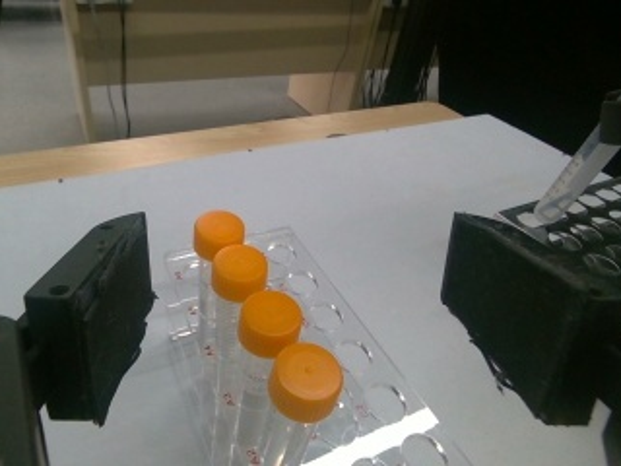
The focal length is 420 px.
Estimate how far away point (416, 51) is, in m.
1.44
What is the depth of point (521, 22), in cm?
114.9
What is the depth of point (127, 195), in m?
0.39
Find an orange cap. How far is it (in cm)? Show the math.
Location: (307, 373)
Endpoints: (287, 417), (322, 347)
Span in the image = √((322 − 287)² + (417 − 347)²) = 78 px
Real span ≈ 2.2 cm
Depth = focal length × real span / span in the image = 420 × 2.2 / 78 = 11.8 cm
